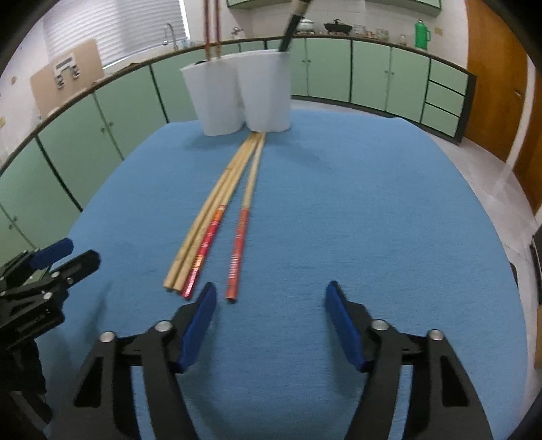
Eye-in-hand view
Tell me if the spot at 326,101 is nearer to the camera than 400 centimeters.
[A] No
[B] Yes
[B] Yes

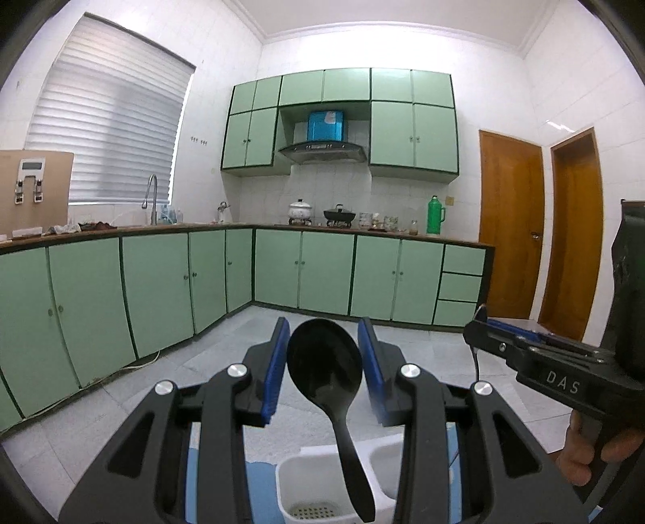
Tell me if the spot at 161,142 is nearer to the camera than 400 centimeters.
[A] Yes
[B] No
[A] Yes

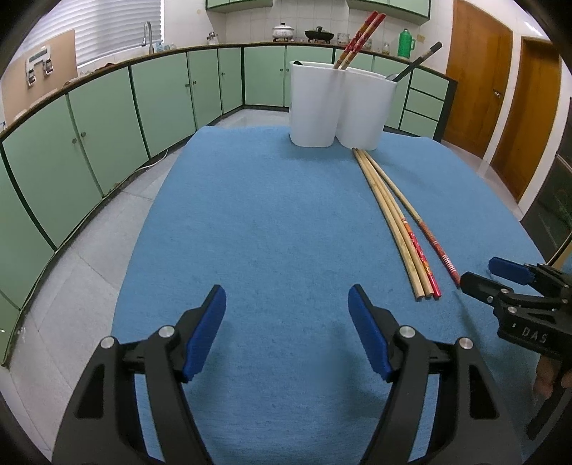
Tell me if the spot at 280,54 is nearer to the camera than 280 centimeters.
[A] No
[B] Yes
[B] Yes

